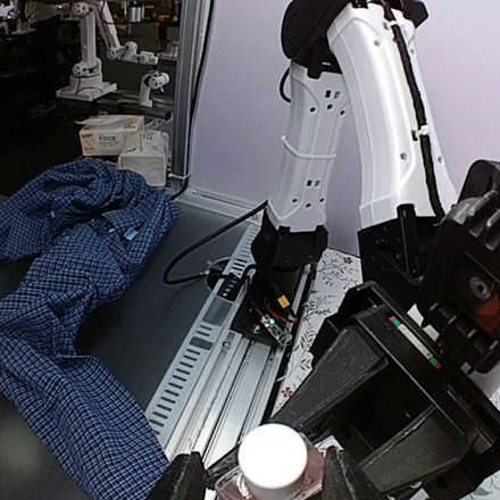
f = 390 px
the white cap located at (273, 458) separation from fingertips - 17 mm.
